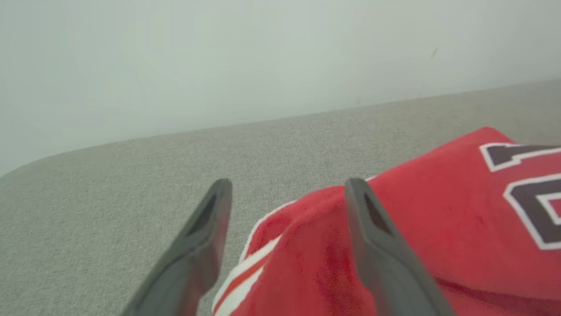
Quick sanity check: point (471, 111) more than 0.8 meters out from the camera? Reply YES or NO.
NO.

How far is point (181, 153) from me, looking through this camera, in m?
Looks like 0.338 meters.

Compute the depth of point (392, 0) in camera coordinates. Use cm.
It's 48.6 centimeters away.

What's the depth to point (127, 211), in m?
0.268 meters or so.

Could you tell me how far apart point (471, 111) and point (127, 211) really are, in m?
0.347 meters or so.

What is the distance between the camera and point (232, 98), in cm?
Approximately 53.2 centimeters.

